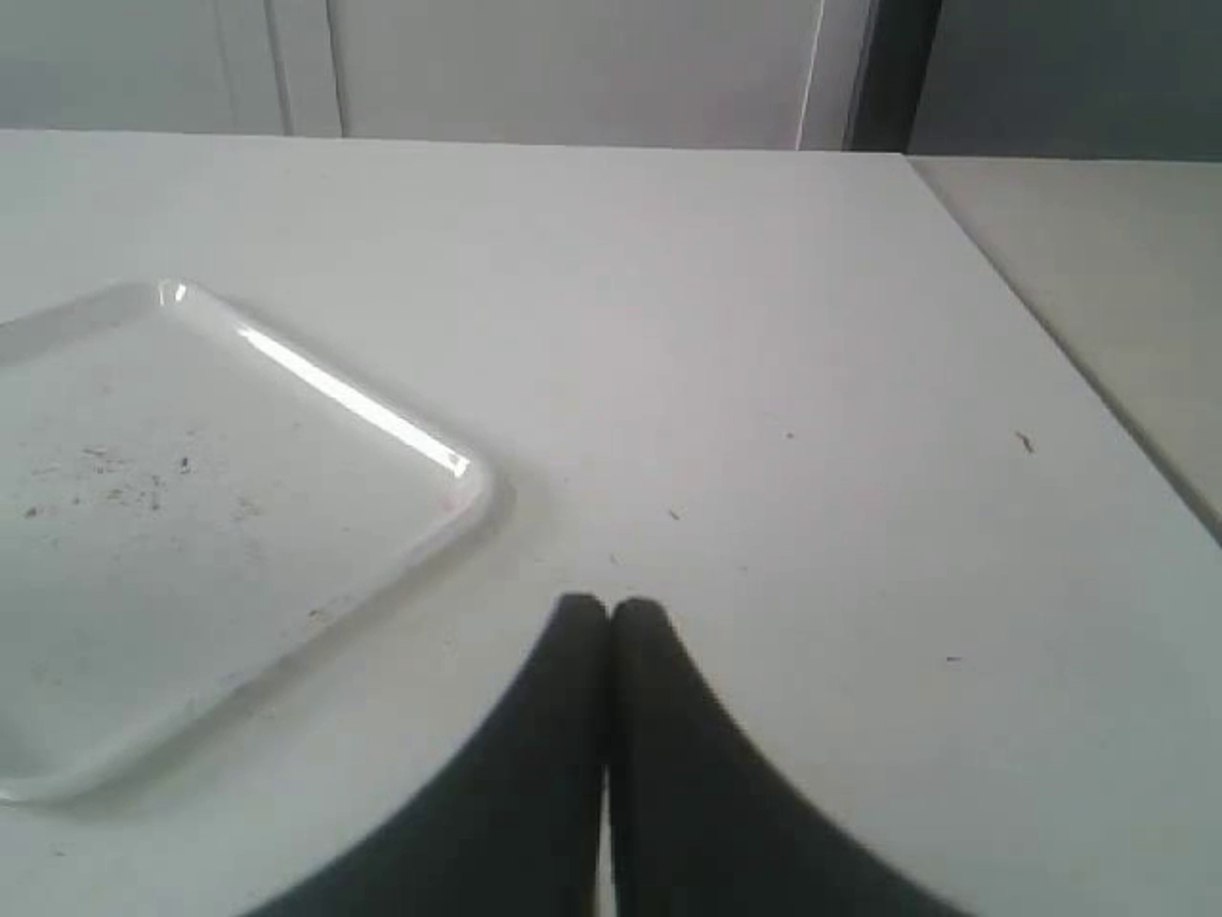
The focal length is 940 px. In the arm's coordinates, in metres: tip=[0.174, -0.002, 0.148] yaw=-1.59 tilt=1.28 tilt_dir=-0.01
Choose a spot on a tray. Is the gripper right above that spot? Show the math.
Tray: pixel (210, 495)
Spot straight below the gripper: below the image
Error right in the image ≈ -0.154 m
Error up in the image ≈ 0.199 m
Image right, in the arm's axes = (cos(yaw), sin(yaw)) = (cos(-1.59), sin(-1.59)) = (-0.019, -1.000)
Image up, in the arm's axes = (-sin(yaw), cos(yaw)) = (1.000, -0.019)
Move = error right · image right + error up · image up = -0.154 · (-0.019, -1.000) + 0.199 · (1.000, -0.019) = (0.202, 0.150) m
Goal = tip + move = (0.174, -0.002) + (0.202, 0.150) = (0.376, 0.148) m
Distance to move = √(0.202² + 0.150²) = 0.252 m
Lined up (within 0.02 m)? 0.252 ≥ 0.02, so no
